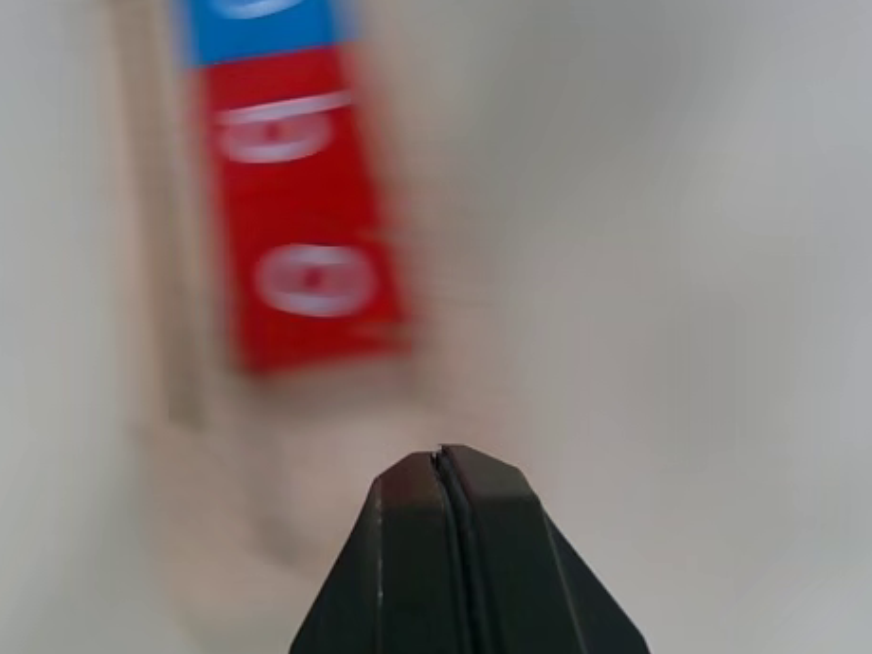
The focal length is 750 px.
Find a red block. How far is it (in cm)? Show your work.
Location: (279, 118)
Edges: (205, 139), (355, 116)
Apparent size = √((355 − 205)² + (139 − 116)²) = 152 px
Real size ≈ 3.1 cm
Distance = focal length × real size ÷ apparent size = 750 × 3.1 ÷ 152 = 15.3 cm
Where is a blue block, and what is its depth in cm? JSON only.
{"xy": [249, 6], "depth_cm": 15.9}
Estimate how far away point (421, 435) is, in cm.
14.0
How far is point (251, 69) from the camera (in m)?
0.155
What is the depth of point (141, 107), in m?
0.157
